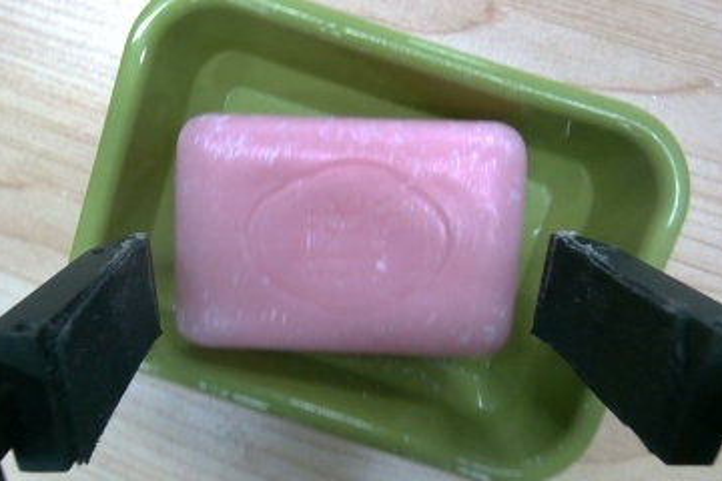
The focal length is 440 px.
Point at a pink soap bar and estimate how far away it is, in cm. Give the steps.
Position in the image: (349, 235)
Opposite edges: (175, 229), (520, 240)
Apparent size = sqrt((520 - 175)**2 + (240 - 229)**2) = 345 px
Actual size ~ 7.1 cm
Depth = focal length * actual size / apparent size = 440 * 7.1 / 345 = 9.1 cm
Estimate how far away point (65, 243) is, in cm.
13.3
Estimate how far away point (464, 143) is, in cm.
8.6
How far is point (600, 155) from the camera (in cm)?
10.1
